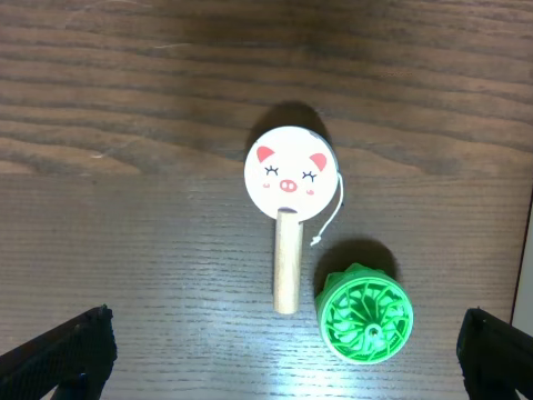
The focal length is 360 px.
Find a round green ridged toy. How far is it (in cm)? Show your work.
Location: (363, 306)
Endpoints: (320, 333), (407, 295)
Size in the image = √((407 - 320)² + (333 - 295)²) = 95 px
Physical size ≈ 5.0 cm
Distance = focal length · physical size / size in the image = 360 · 5.0 / 95 = 18.9 cm
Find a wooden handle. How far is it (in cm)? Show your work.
Location: (290, 227)
Endpoints: (285, 314), (290, 210)
Size in the image = √((290 - 285)² + (314 - 210)²) = 104 px
Physical size ≈ 5.9 cm
Distance = focal length · physical size / size in the image = 360 · 5.9 / 104 = 20.4 cm
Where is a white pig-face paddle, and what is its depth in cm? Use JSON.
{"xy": [292, 176], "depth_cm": 18.8}
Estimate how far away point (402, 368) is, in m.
0.224
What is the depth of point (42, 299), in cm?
21.3
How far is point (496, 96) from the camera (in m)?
0.203
